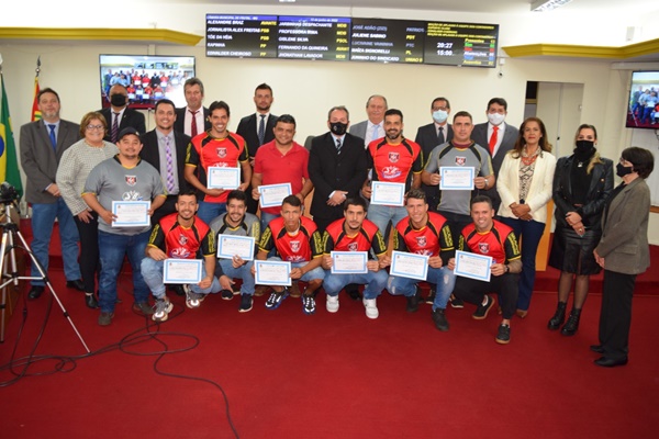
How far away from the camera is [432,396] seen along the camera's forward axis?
128 inches

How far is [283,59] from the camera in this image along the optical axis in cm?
726

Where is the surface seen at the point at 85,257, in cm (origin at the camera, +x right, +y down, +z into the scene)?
(-201, 31, 426)

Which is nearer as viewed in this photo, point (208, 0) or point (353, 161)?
point (353, 161)

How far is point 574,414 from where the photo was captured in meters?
3.10

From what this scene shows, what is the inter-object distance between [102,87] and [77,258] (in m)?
3.07

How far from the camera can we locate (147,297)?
4480 millimetres

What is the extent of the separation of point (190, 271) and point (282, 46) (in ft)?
13.4

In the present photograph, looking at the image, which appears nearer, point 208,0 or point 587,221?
point 587,221

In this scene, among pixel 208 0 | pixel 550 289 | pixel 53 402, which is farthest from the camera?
pixel 208 0

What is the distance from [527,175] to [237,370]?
276cm

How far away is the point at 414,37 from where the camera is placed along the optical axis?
23.4 ft

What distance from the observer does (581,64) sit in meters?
7.48

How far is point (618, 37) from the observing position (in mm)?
7355

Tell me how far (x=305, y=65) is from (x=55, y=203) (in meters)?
4.03

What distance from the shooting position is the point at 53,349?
3.69 m

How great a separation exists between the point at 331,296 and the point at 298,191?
100 cm

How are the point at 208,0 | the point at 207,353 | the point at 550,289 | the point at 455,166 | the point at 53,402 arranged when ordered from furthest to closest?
the point at 208,0
the point at 550,289
the point at 455,166
the point at 207,353
the point at 53,402

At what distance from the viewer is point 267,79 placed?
24.1 ft

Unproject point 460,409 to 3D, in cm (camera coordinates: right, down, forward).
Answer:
(79, 114, 310)

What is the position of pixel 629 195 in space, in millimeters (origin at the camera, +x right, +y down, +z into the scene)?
(2003, -157, 3447)

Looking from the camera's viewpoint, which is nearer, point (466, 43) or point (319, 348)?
point (319, 348)

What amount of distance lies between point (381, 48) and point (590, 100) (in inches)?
126
